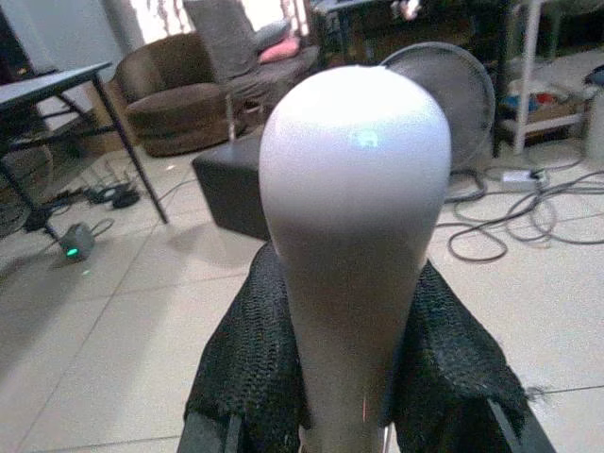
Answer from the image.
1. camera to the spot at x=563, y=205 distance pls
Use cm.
About 113.7 centimeters.
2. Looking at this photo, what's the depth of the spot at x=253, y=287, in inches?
About 2.6 inches.
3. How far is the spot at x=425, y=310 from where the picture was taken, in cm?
About 6.4 centimeters.
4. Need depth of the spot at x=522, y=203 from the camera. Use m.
About 1.191 meters.
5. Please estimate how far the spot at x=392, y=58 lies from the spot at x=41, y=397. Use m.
About 1.353 meters.
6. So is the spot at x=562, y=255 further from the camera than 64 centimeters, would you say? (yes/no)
Yes.
